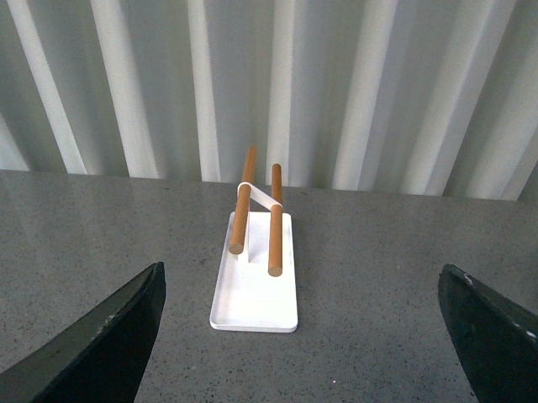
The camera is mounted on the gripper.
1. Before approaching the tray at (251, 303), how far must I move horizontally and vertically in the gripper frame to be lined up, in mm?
30 millimetres to the left; 255 millimetres down.
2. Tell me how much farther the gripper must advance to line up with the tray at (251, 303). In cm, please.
About 23.4 centimetres.
